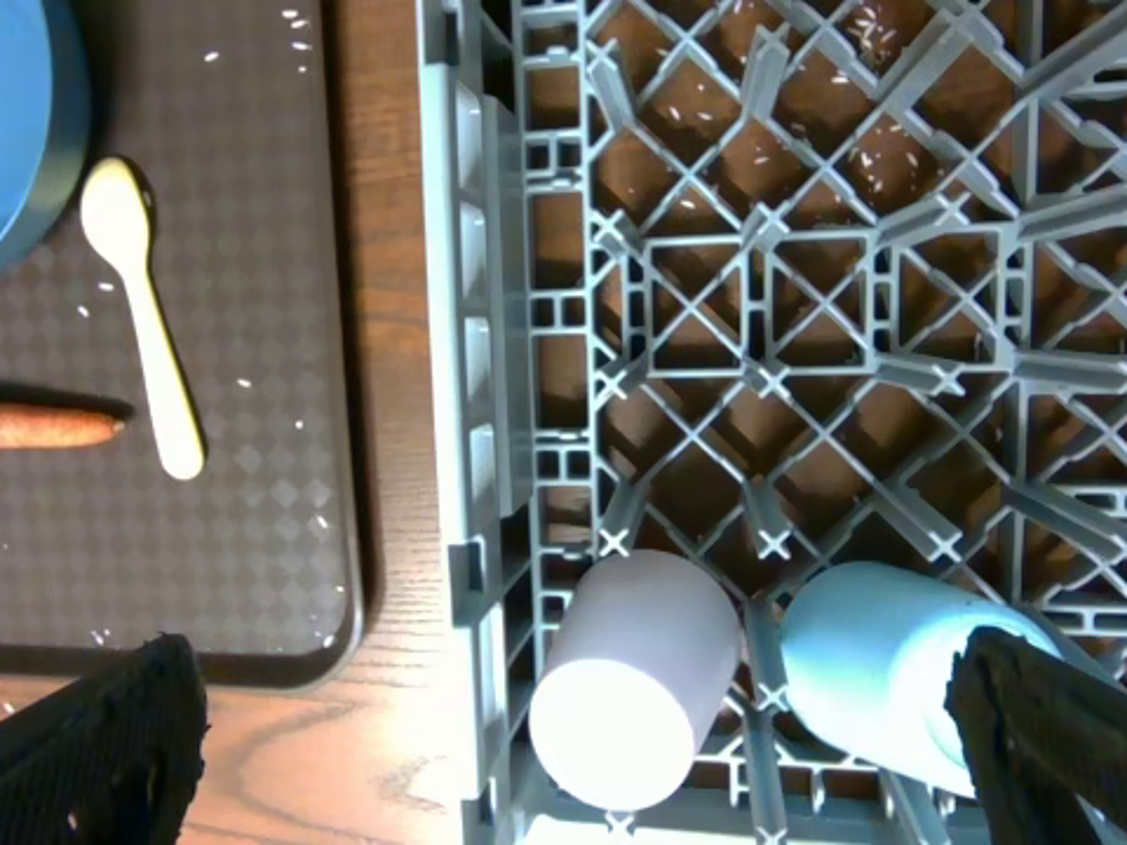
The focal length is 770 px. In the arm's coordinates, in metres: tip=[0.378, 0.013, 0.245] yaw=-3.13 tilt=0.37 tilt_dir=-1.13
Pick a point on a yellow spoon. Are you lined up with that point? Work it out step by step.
Yellow spoon: pixel (113, 214)
Spot straight below the gripper: (658, 447)
Error right in the picture ~ -0.263 m
Error up in the picture ~ 0.109 m
Picture right, in the arm's axes = (cos(yaw), sin(yaw)) = (cos(-3.13), sin(-3.13)) = (-1.000, -0.012)
Picture up, in the arm's axes = (-sin(yaw), cos(yaw)) = (0.012, -1.000)
Move = error right * picture right + error up * picture up = -0.263 * (-1.000, -0.012) + 0.109 * (0.012, -1.000) = (0.264, -0.106) m
Target = tip + move = (0.378, 0.013) + (0.264, -0.106) = (0.642, -0.093) m
Distance to move = sqrt(0.264**2 + (-0.106)**2) = 0.284 m
Lined up (within 0.02 m)? 0.284 >= 0.02, so no
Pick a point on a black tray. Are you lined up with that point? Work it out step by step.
Black tray: pixel (66, 555)
Spot straight below the gripper: (658, 447)
Error right in the picture ~ -0.314 m
Error up in the picture ~ -0.066 m
Picture right, in the arm's axes = (cos(yaw), sin(yaw)) = (cos(-3.13), sin(-3.13)) = (-1.000, -0.012)
Picture up, in the arm's axes = (-sin(yaw), cos(yaw)) = (0.012, -1.000)
Move = error right * picture right + error up * picture up = -0.314 * (-1.000, -0.012) + (-0.066) * (0.012, -1.000) = (0.313, 0.070) m
Target = tip + move = (0.378, 0.013) + (0.313, 0.070) = (0.691, 0.083) m
Distance to move = sqrt(0.313**2 + 0.070**2) = 0.321 m
Lined up (within 0.02 m)? 0.321 >= 0.02, so no
